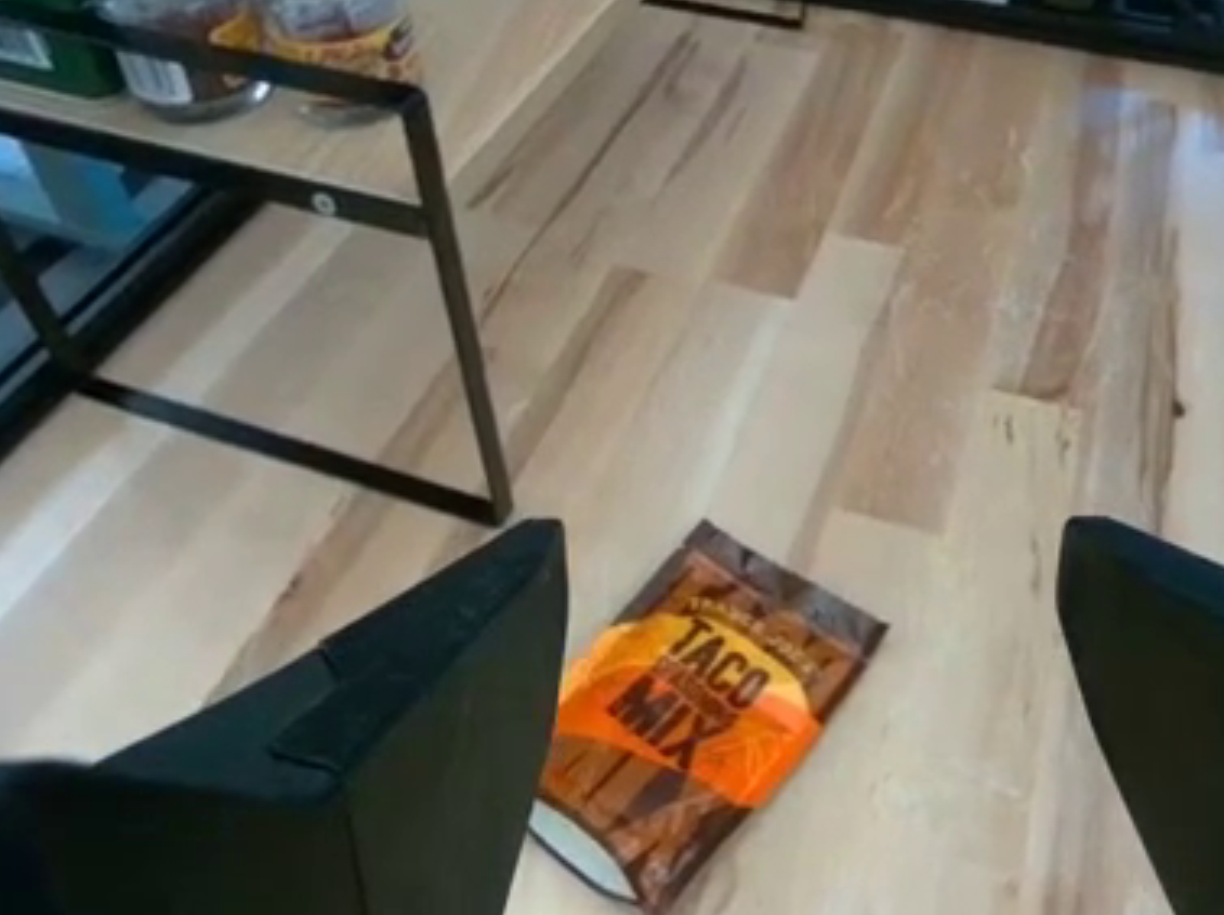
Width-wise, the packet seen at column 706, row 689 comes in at 7.4 centimetres.
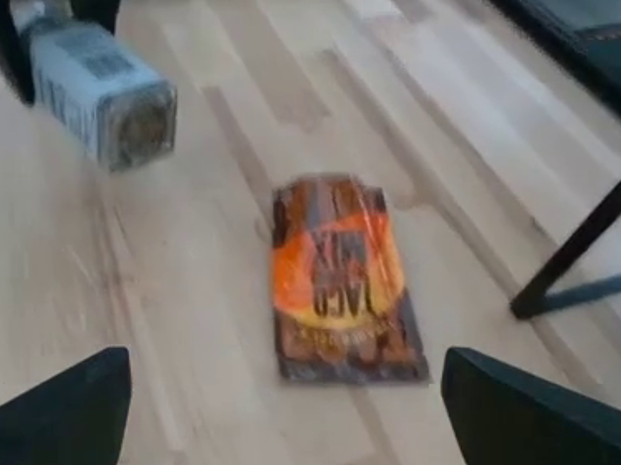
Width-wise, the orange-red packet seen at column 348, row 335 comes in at 7.6 centimetres.
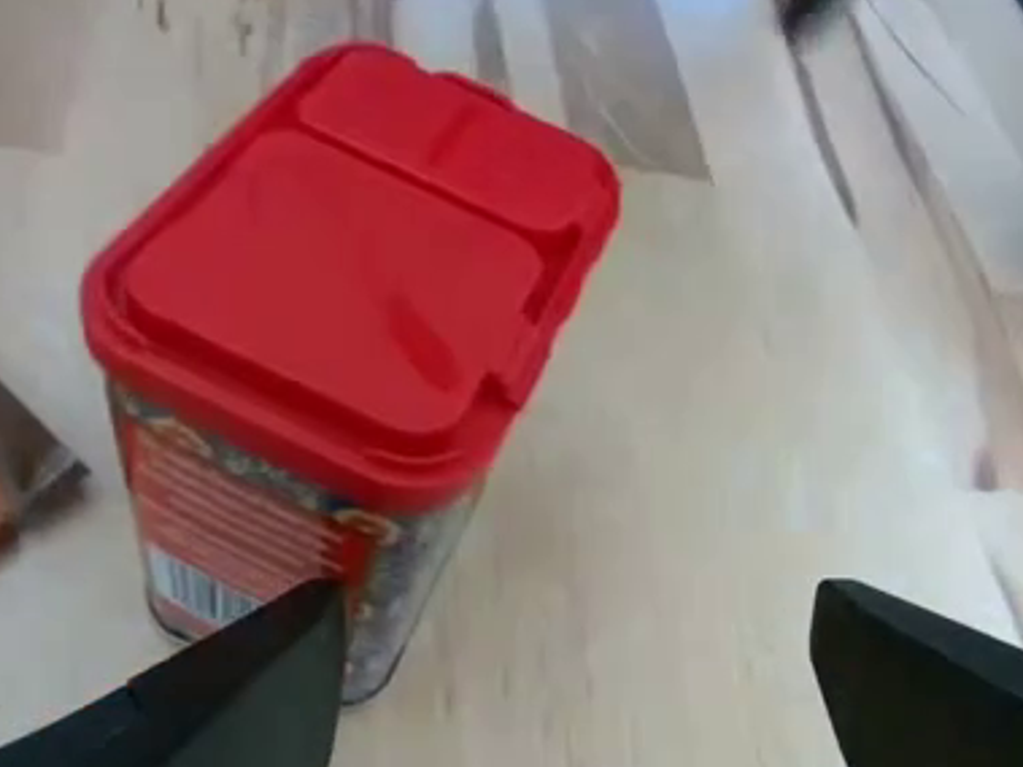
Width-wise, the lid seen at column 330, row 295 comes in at 4.5 centimetres.
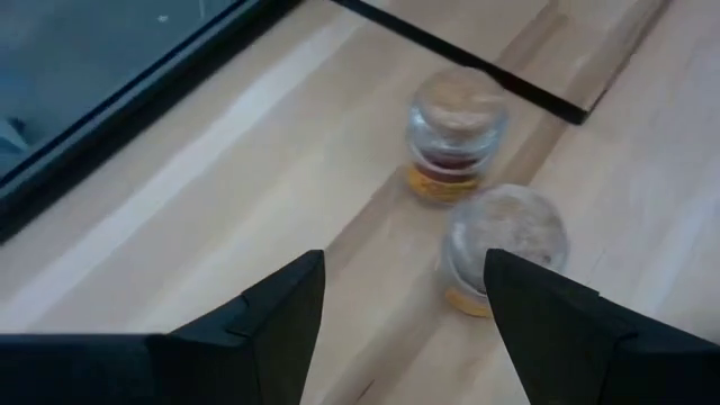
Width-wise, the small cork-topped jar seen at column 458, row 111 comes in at 3.8 centimetres.
